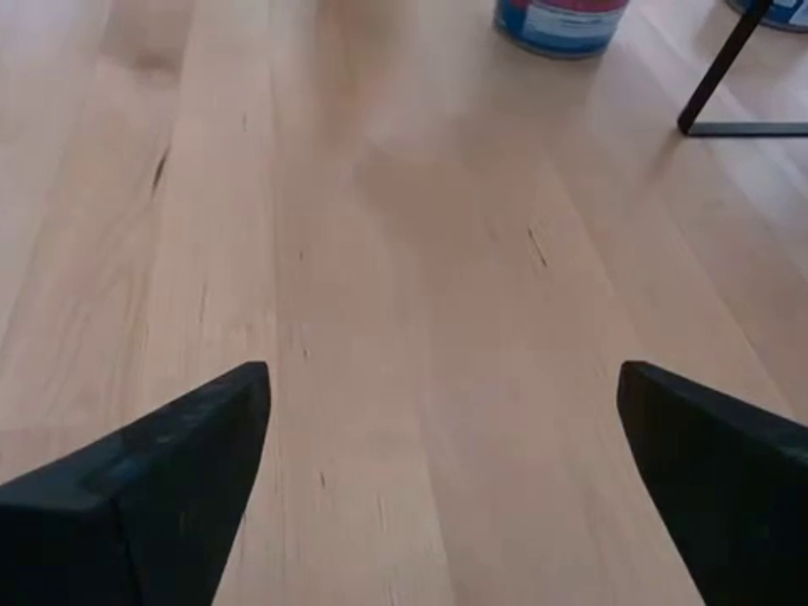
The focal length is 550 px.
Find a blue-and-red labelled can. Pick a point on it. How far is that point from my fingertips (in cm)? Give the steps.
Where the fingertips would meet: at (442, 397), depth: about 10.9 cm
Blue-and-red labelled can: at (563, 27), depth: about 33.6 cm
Ahead = object depth - fingertip depth = 33.6 - 10.9 = 22.7 cm
Right of the fingertips: about 9.7 cm
Down from the fingertips: about -18.9 cm
Total distance = sqrt(ahead^2 + right^2 + down^2) = sqrt(22.7^2 + 9.7^2 + (-18.9)^2) = 31.1 cm
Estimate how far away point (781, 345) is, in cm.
22.4
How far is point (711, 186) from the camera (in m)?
0.284
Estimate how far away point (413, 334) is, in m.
0.211
